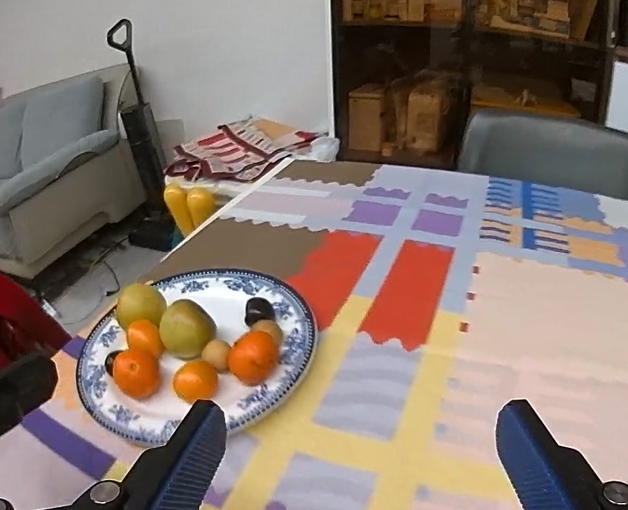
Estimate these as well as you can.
In this picture, how far from the camera is the point at (107, 223)? 2.26 metres
Does the point at (10, 163) sit beyond the 4.9 metres mark from the camera? No
What's the depth to the point at (116, 224)? 2.32 metres
Is the point at (157, 315) in excess of 0.2 metres from the lens? Yes
what depth is the point at (377, 67) at 1.37 metres
